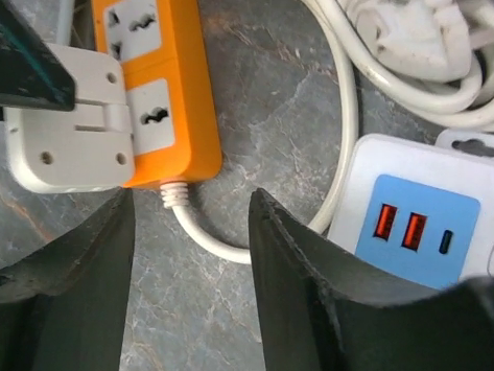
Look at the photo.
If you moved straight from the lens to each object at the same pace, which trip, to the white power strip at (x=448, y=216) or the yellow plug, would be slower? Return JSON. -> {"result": "the yellow plug"}
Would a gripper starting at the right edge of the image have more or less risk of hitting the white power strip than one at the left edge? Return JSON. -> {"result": "more"}
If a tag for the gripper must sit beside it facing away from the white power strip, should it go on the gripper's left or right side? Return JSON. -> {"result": "left"}
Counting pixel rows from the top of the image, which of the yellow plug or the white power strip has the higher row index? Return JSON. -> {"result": "the white power strip"}
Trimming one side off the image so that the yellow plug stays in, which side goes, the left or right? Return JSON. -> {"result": "right"}
